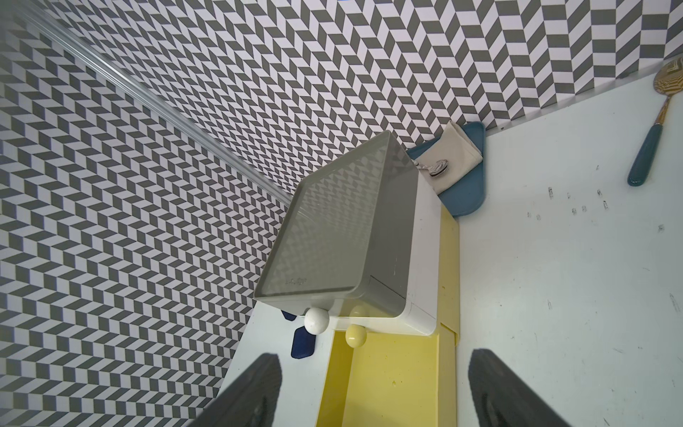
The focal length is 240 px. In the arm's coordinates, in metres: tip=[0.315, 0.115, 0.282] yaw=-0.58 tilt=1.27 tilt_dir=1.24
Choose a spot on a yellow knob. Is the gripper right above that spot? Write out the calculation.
Yellow knob: pixel (356, 334)
Spot straight below the gripper: (516, 417)
Error right in the picture ≈ -0.132 m
Error up in the picture ≈ 0.077 m
Picture right, in the arm's axes = (cos(yaw), sin(yaw)) = (cos(-0.58), sin(-0.58)) = (0.836, -0.548)
Picture up, in the arm's axes = (-sin(yaw), cos(yaw)) = (0.548, 0.836)
Move = error right × picture right + error up × picture up = -0.132 × (0.836, -0.548) + 0.077 × (0.548, 0.836) = (-0.068, 0.137) m
Goal = tip + move = (0.315, 0.115) + (-0.068, 0.137) = (0.247, 0.252) m
Length of the move = √((-0.068)² + 0.137²) = 0.153 m
Lined up (within 0.02 m)? 0.153 ≥ 0.02, so no
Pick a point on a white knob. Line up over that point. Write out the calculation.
White knob: pixel (316, 319)
Spot straight below the gripper: (516, 417)
Error right in the picture ≈ -0.134 m
Error up in the picture ≈ 0.073 m
Picture right, in the arm's axes = (cos(yaw), sin(yaw)) = (cos(-0.58), sin(-0.58)) = (0.836, -0.548)
Picture up, in the arm's axes = (-sin(yaw), cos(yaw)) = (0.548, 0.836)
Move = error right × picture right + error up × picture up = -0.134 × (0.836, -0.548) + 0.073 × (0.548, 0.836) = (-0.072, 0.134) m
Goal = tip + move = (0.315, 0.115) + (-0.072, 0.134) = (0.243, 0.249) m
Length of the move = √((-0.072)² + 0.134²) = 0.152 m
Already lined up (within 0.02 m)? 0.152 ≥ 0.02, so no
